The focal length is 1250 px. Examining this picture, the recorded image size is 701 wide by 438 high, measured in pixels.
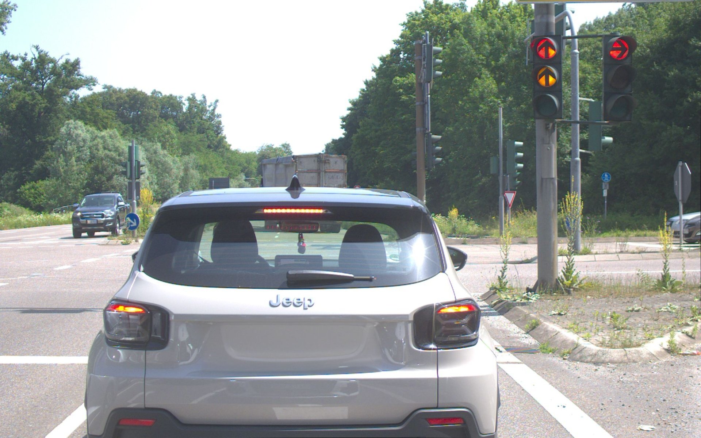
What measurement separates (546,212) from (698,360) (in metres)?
51.0

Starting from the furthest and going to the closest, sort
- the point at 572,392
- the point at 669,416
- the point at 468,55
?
the point at 468,55 > the point at 572,392 > the point at 669,416

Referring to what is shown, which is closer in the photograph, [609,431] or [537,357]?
[609,431]

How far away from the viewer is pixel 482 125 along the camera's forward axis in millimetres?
67980

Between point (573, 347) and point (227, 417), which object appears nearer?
point (227, 417)

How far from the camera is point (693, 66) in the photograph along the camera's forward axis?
5550 cm

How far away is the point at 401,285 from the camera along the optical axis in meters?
4.96

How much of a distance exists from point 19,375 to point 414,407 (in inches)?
245

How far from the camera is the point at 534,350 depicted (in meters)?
12.5

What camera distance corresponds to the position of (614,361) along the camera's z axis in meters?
11.1

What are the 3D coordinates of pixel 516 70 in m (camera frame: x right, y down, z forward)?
(9.38, -8.01, 69.97)

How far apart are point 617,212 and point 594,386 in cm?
4985

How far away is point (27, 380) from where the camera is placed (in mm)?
10181

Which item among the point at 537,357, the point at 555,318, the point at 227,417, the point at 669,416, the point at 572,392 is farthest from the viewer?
the point at 555,318

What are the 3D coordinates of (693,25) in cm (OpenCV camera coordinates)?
(1568, -851, 5677)

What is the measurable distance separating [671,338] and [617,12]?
6329mm

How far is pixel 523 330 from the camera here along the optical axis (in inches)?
559

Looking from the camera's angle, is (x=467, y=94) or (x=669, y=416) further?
(x=467, y=94)

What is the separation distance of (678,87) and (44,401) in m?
52.0

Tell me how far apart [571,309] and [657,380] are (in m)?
4.40

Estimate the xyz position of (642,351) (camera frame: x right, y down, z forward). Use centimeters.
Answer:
(264, 122, 1122)

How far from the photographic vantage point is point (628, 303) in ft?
51.5

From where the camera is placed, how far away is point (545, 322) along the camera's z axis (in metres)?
13.9
